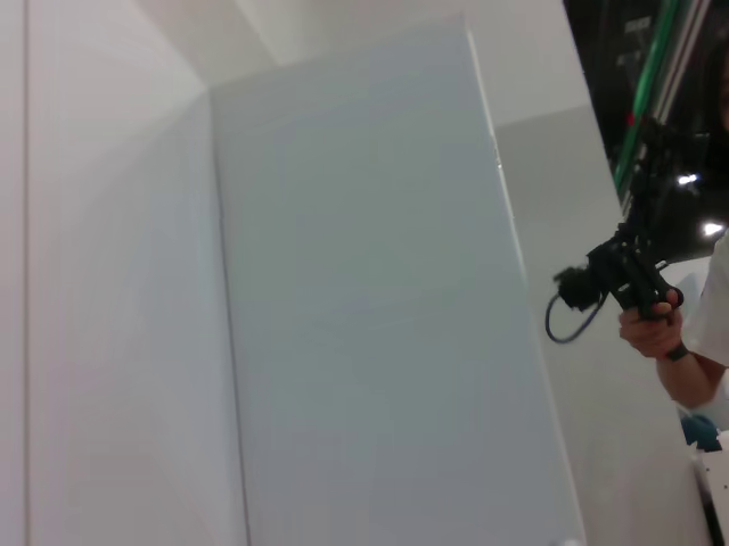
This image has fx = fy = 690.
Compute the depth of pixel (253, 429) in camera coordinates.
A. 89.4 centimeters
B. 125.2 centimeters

A

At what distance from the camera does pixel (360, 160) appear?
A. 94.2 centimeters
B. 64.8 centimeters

A

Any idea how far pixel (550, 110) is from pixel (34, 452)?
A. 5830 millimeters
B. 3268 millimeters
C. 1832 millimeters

C

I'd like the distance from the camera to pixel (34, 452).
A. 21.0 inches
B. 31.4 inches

A

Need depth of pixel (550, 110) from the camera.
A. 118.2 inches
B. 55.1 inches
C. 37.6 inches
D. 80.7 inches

D

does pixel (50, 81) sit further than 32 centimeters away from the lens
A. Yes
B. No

A

